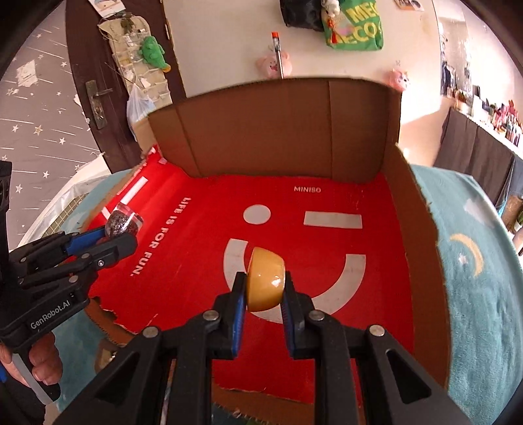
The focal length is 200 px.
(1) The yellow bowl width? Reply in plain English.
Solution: About 0.8 inches across.
